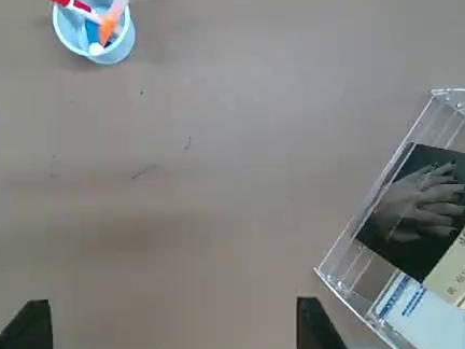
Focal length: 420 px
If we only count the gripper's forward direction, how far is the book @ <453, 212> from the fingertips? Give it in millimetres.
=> 317 mm
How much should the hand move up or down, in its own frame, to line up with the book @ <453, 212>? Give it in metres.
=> 0.049 m down
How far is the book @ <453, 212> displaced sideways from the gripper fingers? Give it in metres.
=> 0.298 m right
